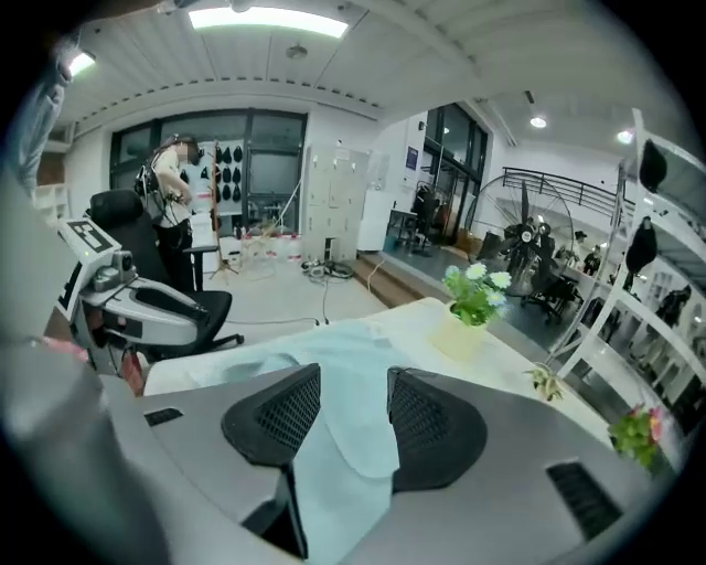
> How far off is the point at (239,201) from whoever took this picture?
88.7 inches
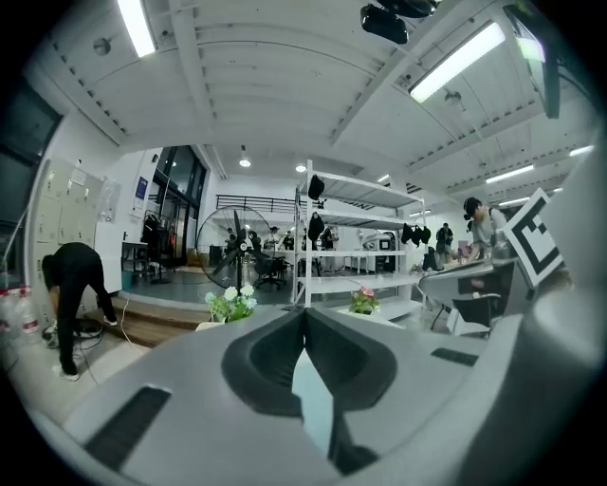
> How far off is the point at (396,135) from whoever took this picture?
70.6 inches
